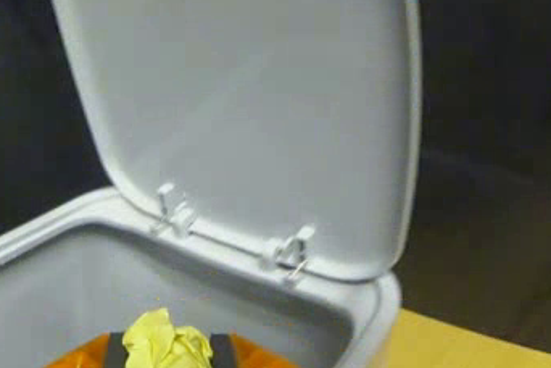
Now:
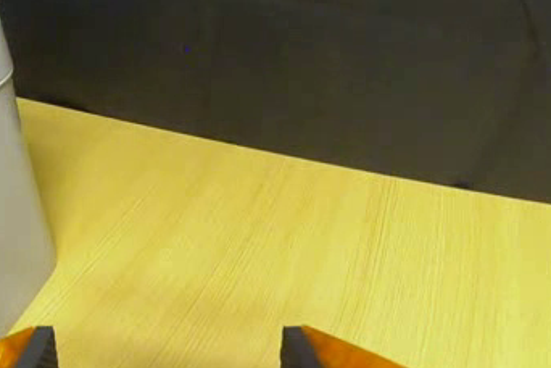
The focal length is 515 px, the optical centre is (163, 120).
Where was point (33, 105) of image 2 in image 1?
hidden
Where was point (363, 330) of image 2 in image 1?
out of view
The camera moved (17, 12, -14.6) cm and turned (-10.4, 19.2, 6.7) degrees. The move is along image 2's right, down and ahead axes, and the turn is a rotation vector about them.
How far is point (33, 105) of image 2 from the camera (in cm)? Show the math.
Same point in image 1: hidden, so can't triangulate
Estimated depth ~ 77.5 cm
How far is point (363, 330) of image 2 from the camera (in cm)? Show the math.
Same point in image 1: out of view, so can't triangulate
Estimated depth ~ 40.5 cm
